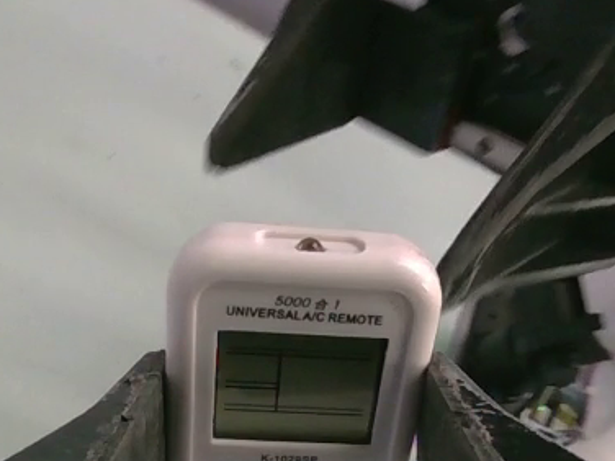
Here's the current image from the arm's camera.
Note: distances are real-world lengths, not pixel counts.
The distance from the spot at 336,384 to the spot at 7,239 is 49.3cm.
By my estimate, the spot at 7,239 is 56.1cm from the camera.
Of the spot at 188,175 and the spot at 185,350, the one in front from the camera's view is the spot at 185,350.
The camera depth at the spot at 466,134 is 26.6cm.
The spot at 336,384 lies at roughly 13.3cm from the camera.
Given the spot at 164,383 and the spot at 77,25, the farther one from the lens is the spot at 77,25.
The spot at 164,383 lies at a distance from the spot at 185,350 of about 0.9cm.
